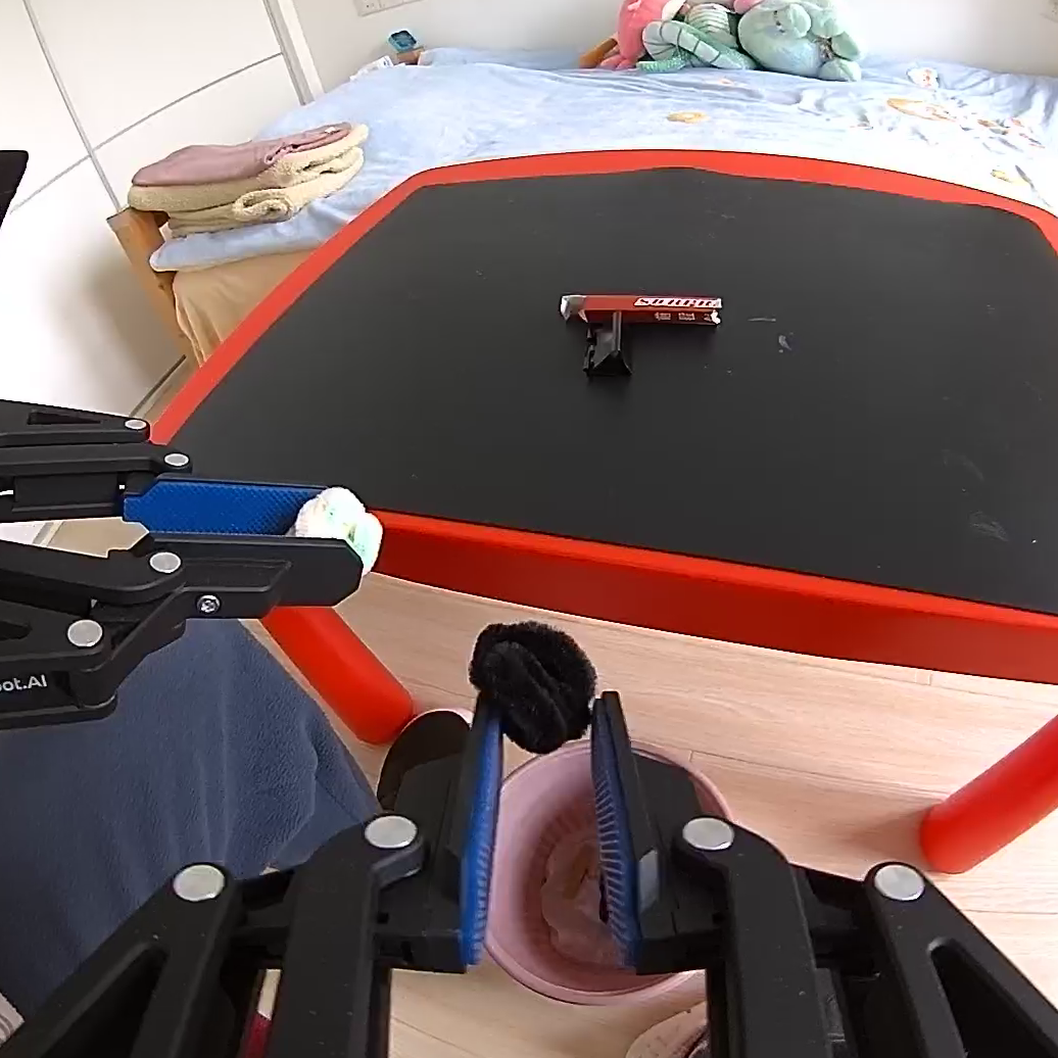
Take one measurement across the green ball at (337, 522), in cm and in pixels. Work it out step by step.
Actual span ≈ 2.2 cm
Edges: (304, 504), (380, 545)
Span in the image = √((380 - 304)² + (545 - 504)²) = 86 px
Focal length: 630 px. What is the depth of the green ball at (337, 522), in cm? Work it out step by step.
Distance = focal length · actual span / span in the image = 630 · 2.2 / 86 = 16.1 cm
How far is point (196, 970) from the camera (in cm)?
5.0
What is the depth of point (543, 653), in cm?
11.6
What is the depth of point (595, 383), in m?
0.322
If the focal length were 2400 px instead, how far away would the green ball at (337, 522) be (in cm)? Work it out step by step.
Distance = focal length · actual span / span in the image = 2400 · 2.2 / 86 = 61.4 cm
